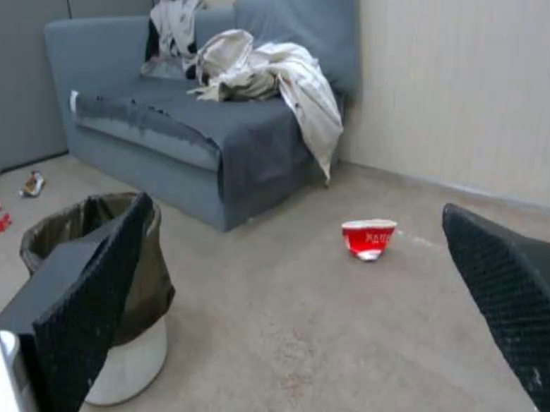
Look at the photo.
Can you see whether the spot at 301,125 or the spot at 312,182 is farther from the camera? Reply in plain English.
The spot at 312,182.
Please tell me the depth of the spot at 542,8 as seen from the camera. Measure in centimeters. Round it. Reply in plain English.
Roughly 111 centimeters from the viewpoint.
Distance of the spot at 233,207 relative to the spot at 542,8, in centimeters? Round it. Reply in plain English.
Roughly 110 centimeters.
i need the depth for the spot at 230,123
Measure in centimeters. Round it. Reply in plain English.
Maybe 113 centimeters.
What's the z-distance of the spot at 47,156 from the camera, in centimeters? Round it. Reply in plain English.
About 197 centimeters.
